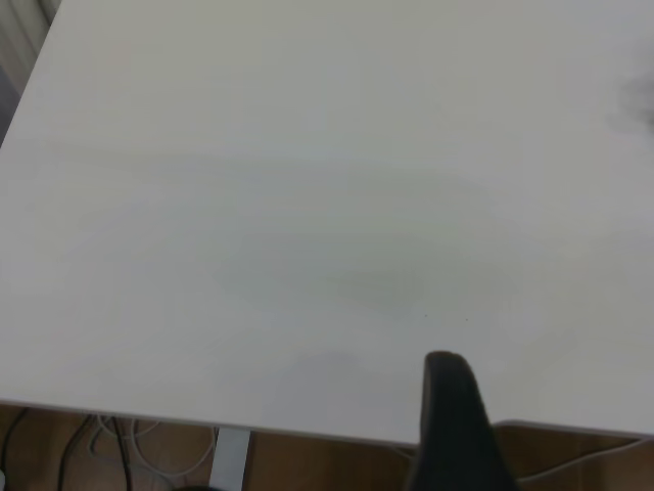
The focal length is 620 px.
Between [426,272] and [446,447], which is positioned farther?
[426,272]

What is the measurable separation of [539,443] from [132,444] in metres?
0.944

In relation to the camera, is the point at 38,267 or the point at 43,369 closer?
the point at 43,369

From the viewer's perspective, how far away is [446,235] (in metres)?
0.530

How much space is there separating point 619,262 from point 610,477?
110.6 cm

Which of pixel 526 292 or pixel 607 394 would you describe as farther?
pixel 526 292

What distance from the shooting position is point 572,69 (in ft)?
1.986

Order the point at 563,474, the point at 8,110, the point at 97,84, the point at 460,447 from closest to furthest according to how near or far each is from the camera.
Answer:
the point at 460,447
the point at 97,84
the point at 8,110
the point at 563,474

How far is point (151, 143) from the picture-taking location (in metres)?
0.575

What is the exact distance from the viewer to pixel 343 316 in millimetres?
500

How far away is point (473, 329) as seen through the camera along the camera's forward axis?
49.4cm

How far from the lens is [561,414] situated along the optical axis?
465mm

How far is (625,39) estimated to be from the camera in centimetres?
62.0

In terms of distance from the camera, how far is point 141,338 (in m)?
0.495

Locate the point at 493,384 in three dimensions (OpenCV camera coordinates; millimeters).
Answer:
(120, 99, 476)

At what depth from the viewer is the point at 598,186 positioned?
549mm

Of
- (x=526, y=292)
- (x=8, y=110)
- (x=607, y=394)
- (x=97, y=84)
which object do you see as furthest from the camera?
(x=8, y=110)

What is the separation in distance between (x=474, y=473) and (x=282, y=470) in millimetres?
1399

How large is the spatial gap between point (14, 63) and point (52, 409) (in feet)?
1.274

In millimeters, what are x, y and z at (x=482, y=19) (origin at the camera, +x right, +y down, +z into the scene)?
(149, -234, 634)

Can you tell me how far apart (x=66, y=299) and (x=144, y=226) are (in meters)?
0.085

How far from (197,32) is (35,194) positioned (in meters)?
0.226

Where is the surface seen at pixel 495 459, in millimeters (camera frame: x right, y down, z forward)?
(23, 29, 89)
